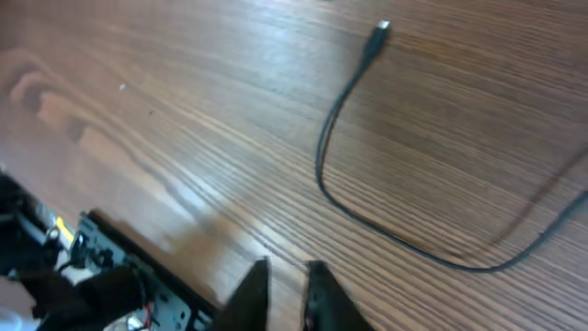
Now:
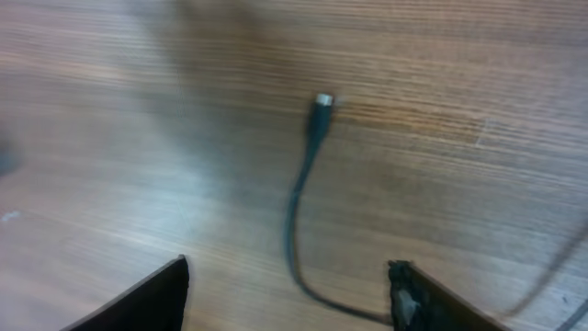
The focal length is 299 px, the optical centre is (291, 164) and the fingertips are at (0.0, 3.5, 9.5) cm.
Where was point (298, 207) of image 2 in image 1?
[340, 109]
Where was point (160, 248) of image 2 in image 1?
[219, 131]
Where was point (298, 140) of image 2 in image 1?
[357, 56]
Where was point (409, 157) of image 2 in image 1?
[432, 80]
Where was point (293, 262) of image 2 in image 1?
[319, 158]
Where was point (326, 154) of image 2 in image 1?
[374, 69]
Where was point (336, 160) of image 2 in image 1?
[379, 75]
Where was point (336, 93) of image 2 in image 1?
[394, 24]
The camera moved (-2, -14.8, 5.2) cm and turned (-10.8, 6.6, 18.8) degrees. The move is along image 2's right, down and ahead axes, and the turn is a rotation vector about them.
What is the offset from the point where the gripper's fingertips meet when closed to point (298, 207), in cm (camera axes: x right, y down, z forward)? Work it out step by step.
In image 1: (340, 109)
Lens distortion: small
Without the rotation = (340, 109) rotated by (10.8, -6.6, -18.8) degrees = (277, 42)
Shift in y = 42 − 207 = -165 px
Pixels from centre = 42 − 164 = -122 px
Depth = (focal length × move down − pixels from centre × move ahead) / shift = (299 × (-14.8) − (-122) × 5.2) / (-165) = (-4425.2 − (-634.4)) / (-165) = -3790.8 / (-165) = 23.0 cm
Right of the camera = (x − centre x) × depth / focal length = (298 − 291) × 23.0 / 299 = 0.5 cm
Down from the camera = (y − centre y) × depth / focal length = (207 − 164) × 23.0 / 299 = 3.3 cm
From the fingertips = (right, down, depth) − fingertips = (0.5, 3.3, 23.0) − (0.0, 3.5, 9.5) = (0.5, -0.2, 13.5) cm
Between the fingers? no
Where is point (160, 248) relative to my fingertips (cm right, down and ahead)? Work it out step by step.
In image 1: (219, 131)
Lens distortion: small
Without the rotation = (219, 131) rotated by (10.8, -6.6, -18.8) degrees = (162, 104)
Shift in y = 104 − 248 = -144 px
Pixels from centre = 104 − 164 = -60 px
Depth = (focal length × move down − pixels from centre × move ahead) / shift = (299 × (-14.8) − (-60) × 5.2) / (-144) = (-4425.2 − (-312)) / (-144) = -4113.2 / (-144) = 28.6 cm
Right of the camera = (x − centre x) × depth / focal length = (160 − 291) × 28.6 / 299 = -12.5 cm
Down from the camera = (y − centre y) × depth / focal length = (248 − 164) × 28.6 / 299 = 8.0 cm
From the fingertips = (right, down, depth) − fingertips = (-12.5, 8.0, 28.6) − (0.0, 3.5, 9.5) = (-12.5, 4.5, 19.1) cm
Between the fingers? no
